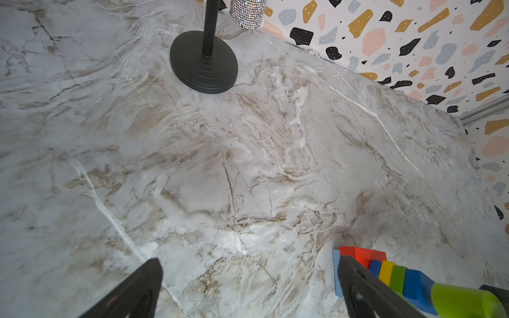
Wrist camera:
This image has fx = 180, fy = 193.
Operator: alignment move for the black round stand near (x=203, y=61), in inches?
Robot: Left 3.0 in and up 3.9 in
Operator: How far forward of the tool tip is the black round stand, along the tool axis, in inches?
Robot: 10.9 in
